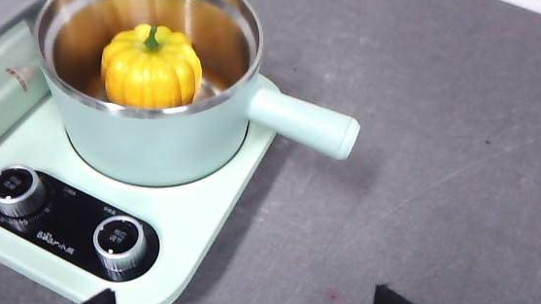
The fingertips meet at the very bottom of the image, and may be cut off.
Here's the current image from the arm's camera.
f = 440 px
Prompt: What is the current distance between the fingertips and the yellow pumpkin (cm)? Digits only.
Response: 26

